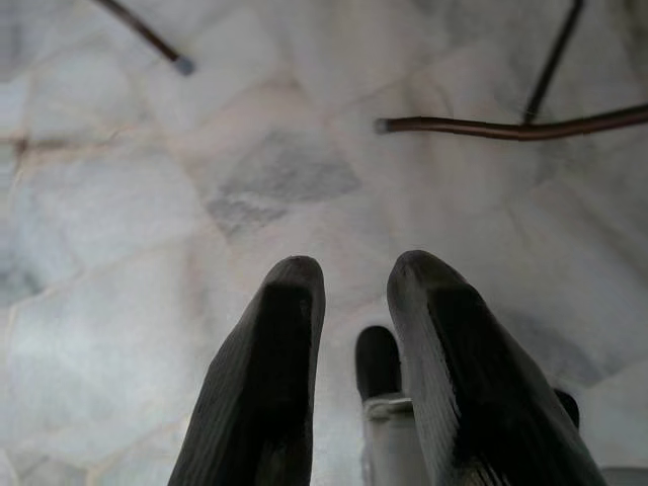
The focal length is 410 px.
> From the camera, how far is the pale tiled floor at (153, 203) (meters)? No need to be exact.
0.72 m, roughly.
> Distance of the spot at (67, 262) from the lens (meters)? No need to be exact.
Close to 0.70 m.
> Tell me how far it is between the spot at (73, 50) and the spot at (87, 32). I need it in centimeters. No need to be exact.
Best guess: 4 cm.
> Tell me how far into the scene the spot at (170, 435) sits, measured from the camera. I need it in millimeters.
654 mm or so.
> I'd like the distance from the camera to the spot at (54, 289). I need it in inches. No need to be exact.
It's roughly 27 in from the lens.
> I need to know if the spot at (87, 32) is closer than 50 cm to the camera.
no
